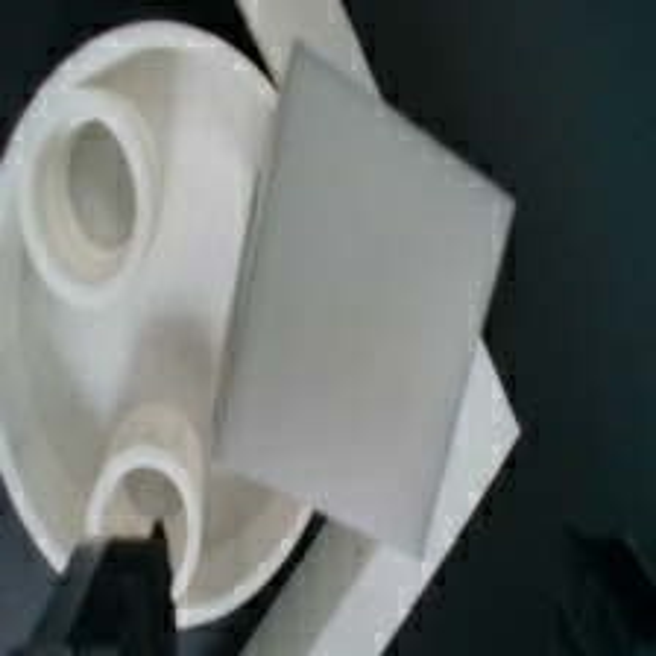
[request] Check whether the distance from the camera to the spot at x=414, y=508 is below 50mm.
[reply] no
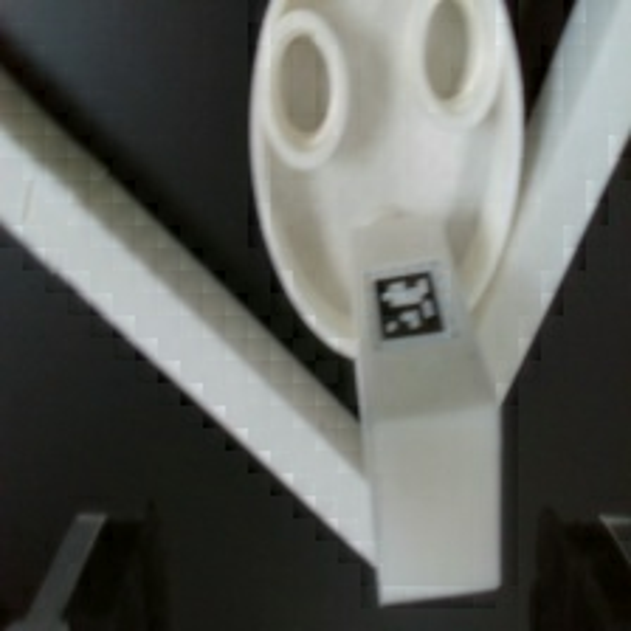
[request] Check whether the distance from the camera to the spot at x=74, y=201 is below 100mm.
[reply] no
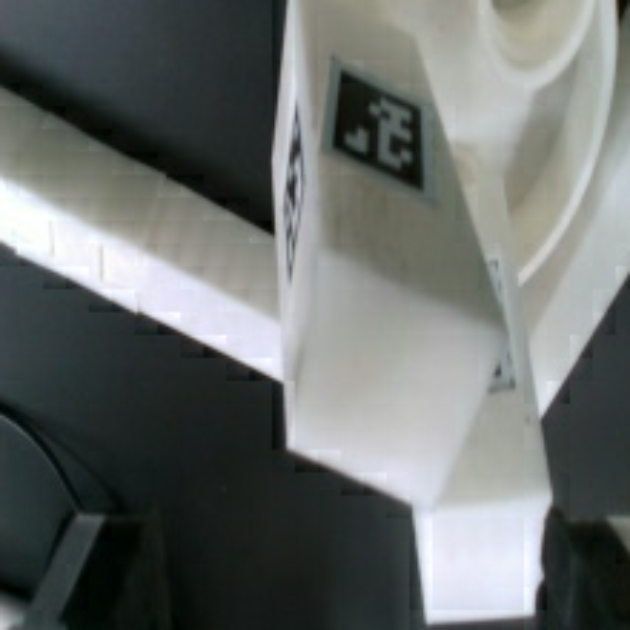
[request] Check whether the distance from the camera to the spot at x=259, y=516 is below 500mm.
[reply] yes
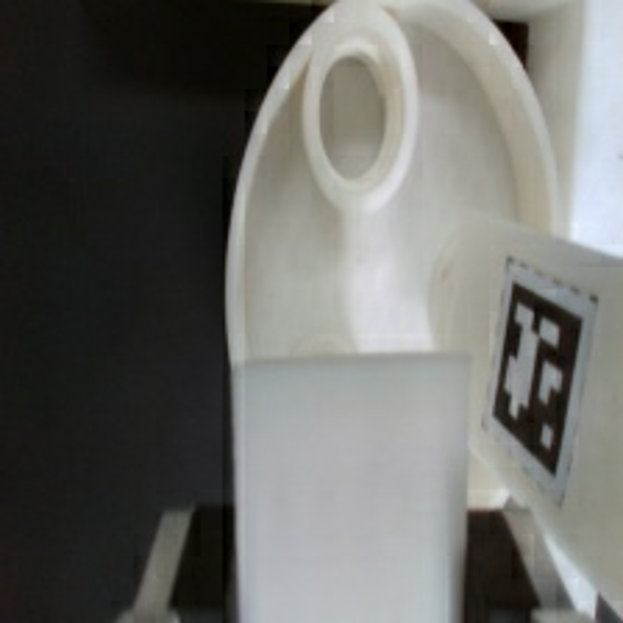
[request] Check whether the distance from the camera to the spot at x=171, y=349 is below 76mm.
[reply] no
